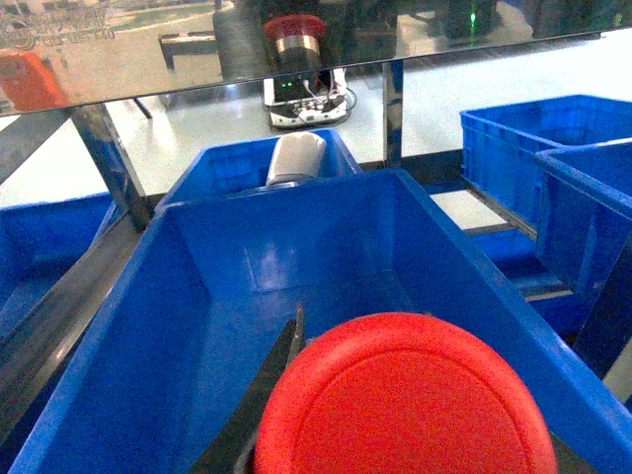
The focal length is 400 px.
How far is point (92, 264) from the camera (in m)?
0.774
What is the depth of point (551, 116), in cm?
100.3
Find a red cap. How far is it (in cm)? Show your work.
Pixel: (406, 399)
Opposite edges: (272, 393), (529, 393)
Apparent span = 529 - 272 = 257 px
Real span: about 4.0 cm
Distance = focal length * real span / apparent span = 400 * 4.0 / 257 = 6.2 cm
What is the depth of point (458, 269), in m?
0.377
